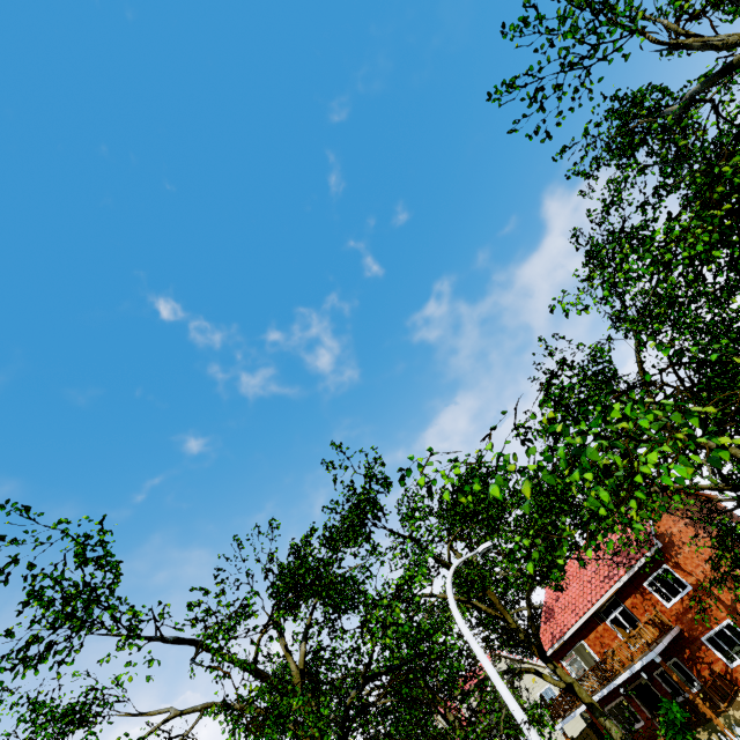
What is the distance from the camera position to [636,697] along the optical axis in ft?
71.7

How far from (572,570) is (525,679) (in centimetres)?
1281

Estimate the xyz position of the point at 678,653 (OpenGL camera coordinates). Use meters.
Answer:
(16.64, -15.33, -19.98)

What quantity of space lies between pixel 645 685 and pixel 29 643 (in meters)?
32.8

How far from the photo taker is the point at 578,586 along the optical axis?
26.0 meters

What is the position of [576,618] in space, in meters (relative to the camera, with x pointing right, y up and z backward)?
(13.41, -16.12, -24.05)

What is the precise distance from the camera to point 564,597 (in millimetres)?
27344

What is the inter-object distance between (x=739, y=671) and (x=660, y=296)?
18.6 m

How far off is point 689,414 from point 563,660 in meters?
31.7

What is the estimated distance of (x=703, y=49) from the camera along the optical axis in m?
6.72

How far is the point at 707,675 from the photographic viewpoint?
19.0 m

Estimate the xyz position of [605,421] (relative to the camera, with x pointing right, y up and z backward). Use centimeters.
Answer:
(186, -41, -293)

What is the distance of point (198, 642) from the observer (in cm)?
1142

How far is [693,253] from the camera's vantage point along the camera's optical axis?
6.70 meters

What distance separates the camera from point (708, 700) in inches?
688

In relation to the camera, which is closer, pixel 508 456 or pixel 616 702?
pixel 508 456

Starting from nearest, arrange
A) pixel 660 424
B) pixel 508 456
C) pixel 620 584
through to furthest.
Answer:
pixel 508 456
pixel 660 424
pixel 620 584

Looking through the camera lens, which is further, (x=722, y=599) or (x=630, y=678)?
(x=630, y=678)

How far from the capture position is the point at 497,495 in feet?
10.3

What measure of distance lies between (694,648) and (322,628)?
1951 centimetres

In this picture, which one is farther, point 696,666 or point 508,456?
point 696,666

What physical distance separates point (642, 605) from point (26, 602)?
28034mm

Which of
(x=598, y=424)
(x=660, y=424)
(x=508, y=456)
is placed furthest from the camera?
(x=660, y=424)
